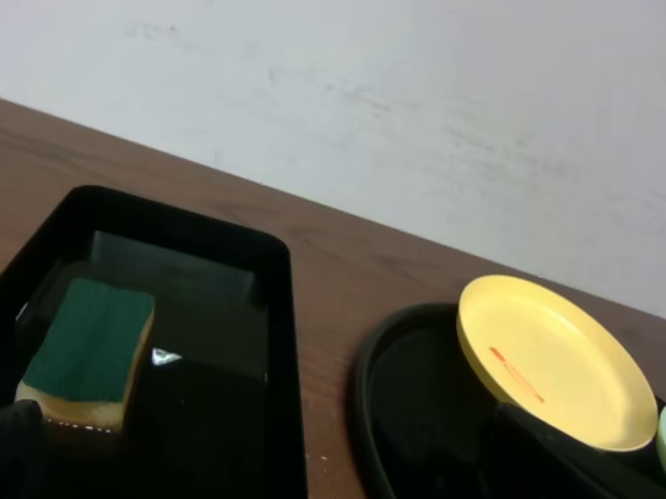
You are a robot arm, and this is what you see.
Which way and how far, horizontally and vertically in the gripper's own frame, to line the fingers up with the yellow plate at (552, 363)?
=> Right by 270 millimeters, then down by 207 millimeters.
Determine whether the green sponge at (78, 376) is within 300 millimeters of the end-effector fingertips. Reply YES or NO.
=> YES.
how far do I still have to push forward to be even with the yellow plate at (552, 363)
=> Around 280 millimeters.
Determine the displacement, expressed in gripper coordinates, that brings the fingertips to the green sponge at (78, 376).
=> Left by 100 millimeters, then down by 96 millimeters, then forward by 129 millimeters.
